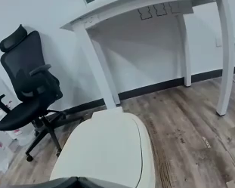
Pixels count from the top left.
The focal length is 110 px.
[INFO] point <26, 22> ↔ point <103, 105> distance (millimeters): 1195
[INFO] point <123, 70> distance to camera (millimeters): 1152
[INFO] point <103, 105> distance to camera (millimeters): 1283
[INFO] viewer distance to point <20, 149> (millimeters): 897
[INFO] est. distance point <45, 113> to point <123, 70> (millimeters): 838
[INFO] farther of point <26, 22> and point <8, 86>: point <8, 86>
